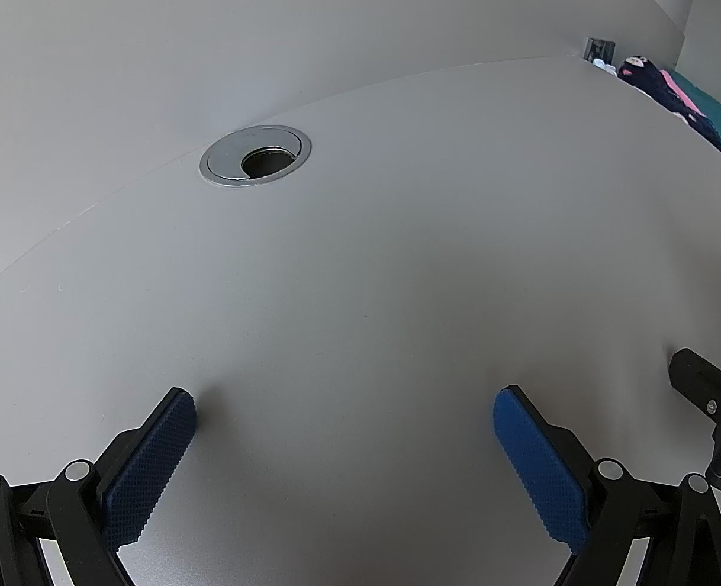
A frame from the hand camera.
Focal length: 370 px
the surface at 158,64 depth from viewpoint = 15 cm
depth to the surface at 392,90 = 26 cm
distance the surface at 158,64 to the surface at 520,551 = 27 cm
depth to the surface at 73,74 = 12 cm
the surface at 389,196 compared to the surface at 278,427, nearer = the surface at 278,427
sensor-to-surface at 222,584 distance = 8 cm
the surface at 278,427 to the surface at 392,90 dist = 26 cm
